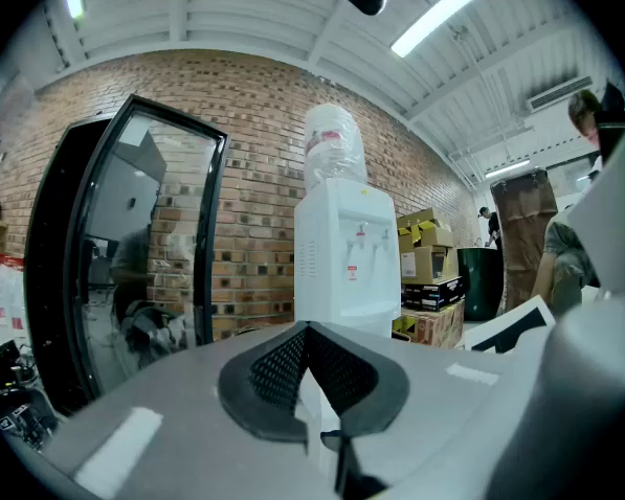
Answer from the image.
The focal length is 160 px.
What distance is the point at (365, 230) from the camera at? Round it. The camera is 50 centimeters from the point at (365, 230).
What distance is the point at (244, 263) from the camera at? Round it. The camera is 68 centimeters from the point at (244, 263).
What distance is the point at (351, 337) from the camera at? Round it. The camera is 9 centimeters from the point at (351, 337).
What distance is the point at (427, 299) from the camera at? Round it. The camera is 81 centimeters from the point at (427, 299).
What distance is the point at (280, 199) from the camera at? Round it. The camera is 79 centimeters from the point at (280, 199).
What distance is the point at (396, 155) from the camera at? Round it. The camera is 141 centimeters from the point at (396, 155).
